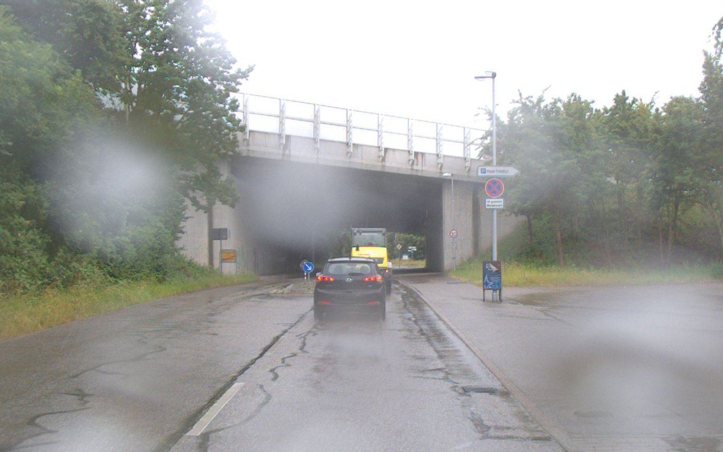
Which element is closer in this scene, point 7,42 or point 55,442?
point 55,442

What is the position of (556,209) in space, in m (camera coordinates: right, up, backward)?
(10.89, 0.88, -47.27)

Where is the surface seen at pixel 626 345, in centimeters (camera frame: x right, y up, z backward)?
(445, -192, -1415)

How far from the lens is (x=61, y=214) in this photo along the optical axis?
23.1 metres

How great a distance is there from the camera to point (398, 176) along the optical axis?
61.7 meters

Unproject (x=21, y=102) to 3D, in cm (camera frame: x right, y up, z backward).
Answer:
(-782, 270, -1977)

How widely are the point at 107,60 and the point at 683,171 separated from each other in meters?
26.4

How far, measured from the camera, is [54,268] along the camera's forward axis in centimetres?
2216

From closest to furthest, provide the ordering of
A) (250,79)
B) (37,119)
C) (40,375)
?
(40,375) < (37,119) < (250,79)

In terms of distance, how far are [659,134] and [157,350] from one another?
33.0 metres

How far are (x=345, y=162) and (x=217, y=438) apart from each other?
167 ft

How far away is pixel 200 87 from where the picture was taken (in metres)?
40.2

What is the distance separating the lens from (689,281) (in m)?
38.1

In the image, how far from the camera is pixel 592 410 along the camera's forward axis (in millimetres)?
8087

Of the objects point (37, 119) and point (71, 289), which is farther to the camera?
point (37, 119)

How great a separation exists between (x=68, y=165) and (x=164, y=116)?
24.3 m

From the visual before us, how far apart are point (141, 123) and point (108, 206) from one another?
16378 millimetres

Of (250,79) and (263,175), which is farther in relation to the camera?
(263,175)

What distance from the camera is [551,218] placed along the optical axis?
54373mm

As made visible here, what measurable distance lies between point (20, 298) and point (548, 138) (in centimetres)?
3341

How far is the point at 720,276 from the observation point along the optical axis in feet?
128

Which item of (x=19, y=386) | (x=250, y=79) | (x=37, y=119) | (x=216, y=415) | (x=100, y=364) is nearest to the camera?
(x=216, y=415)

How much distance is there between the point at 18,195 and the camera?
19324 mm
